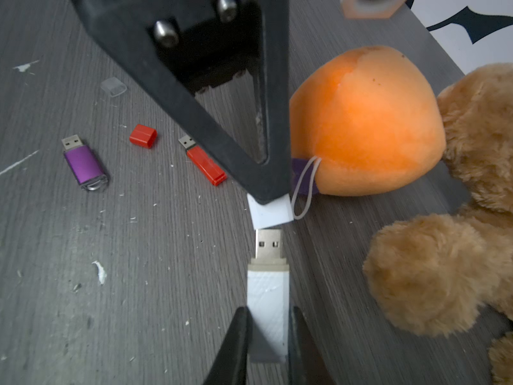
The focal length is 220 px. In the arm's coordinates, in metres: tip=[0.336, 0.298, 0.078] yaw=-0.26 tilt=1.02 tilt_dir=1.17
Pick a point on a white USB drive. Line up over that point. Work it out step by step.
White USB drive: at (268, 293)
Where the gripper would land: (271, 317)
Gap right in the image ≈ -0.005 m
Gap up in the image ≈ 0.007 m
Image right, in the arm's axes = (cos(yaw), sin(yaw)) = (cos(-0.26), sin(-0.26)) = (0.966, -0.257)
Image up, in the arm's axes = (-sin(yaw), cos(yaw)) = (0.257, 0.966)
Move = gap right × image right + gap up × image up = -0.005 × (0.966, -0.257) + 0.007 × (0.257, 0.966) = (-0.003, 0.008) m
New position = tip + move = (0.336, 0.298) + (-0.003, 0.008) = (0.333, 0.306) m
Length of the move = √((-0.003)² + 0.008²) = 0.009 m
Lined up to begin with (within 0.02 m)? 0.009 < 0.02, so yes
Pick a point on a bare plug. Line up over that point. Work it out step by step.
Bare plug: at (269, 244)
Where the gripper would land: (271, 317)
Gap right in the image ≈ -0.005 m
Gap up in the image ≈ 0.024 m
Image right, in the arm's axes = (cos(yaw), sin(yaw)) = (cos(-0.26), sin(-0.26)) = (0.966, -0.257)
Image up, in the arm's axes = (-sin(yaw), cos(yaw)) = (0.257, 0.966)
Move = gap right × image right + gap up × image up = -0.005 × (0.966, -0.257) + 0.024 × (0.257, 0.966) = (0.001, 0.024) m
New position = tip + move = (0.336, 0.298) + (0.001, 0.024) = (0.337, 0.322) m
Length of the move = √(0.001² + 0.024²) = 0.024 m
Lined up to begin with (within 0.02 m)? 0.024 ≥ 0.02, so no
